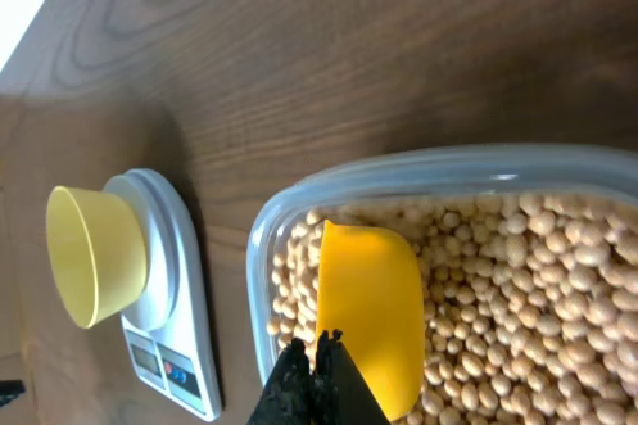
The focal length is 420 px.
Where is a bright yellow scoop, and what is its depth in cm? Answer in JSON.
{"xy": [371, 303], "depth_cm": 11.5}
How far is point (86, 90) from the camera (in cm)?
49.3
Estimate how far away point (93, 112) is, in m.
0.486
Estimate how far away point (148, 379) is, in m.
0.436
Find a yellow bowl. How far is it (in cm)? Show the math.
Location: (94, 230)
Edge pixels: (88, 190), (106, 315)
Size in pixels = sqrt((106 - 88)**2 + (315 - 190)**2) = 126 px
True size ~ 10.1 cm
Distance = focal length * true size / size in pixels = 420 * 10.1 / 126 = 33.7 cm
